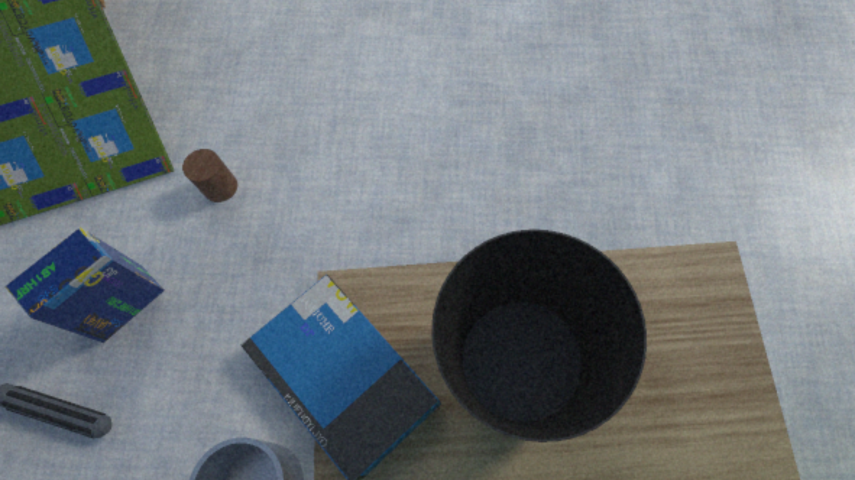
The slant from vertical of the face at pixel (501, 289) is 10°.
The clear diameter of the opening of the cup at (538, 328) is 3.6 in.
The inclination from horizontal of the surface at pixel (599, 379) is 81°.
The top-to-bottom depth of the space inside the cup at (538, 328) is 3.2 in.
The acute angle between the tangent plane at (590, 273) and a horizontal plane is 82°.
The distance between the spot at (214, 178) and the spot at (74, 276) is 3.7 in.
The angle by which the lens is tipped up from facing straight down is 22°.
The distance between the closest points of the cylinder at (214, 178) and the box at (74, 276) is 2.2 in.
